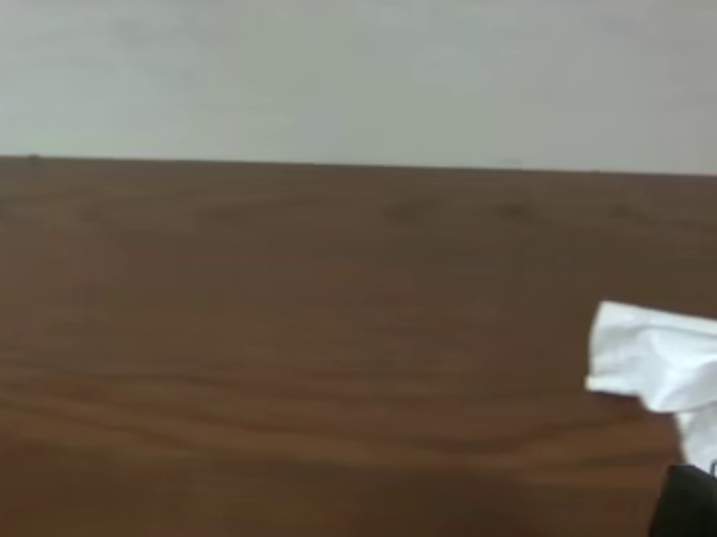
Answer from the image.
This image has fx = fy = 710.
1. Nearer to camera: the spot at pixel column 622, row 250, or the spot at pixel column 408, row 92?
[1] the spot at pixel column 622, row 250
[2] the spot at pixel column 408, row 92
1
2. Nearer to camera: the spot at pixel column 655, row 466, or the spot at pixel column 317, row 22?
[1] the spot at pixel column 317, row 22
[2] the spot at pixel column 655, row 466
2
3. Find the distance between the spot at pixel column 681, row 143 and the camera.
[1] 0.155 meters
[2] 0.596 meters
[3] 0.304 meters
2
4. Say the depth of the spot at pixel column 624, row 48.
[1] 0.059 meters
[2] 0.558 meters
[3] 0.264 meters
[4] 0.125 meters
2
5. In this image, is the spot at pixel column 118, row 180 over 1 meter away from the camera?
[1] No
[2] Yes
1
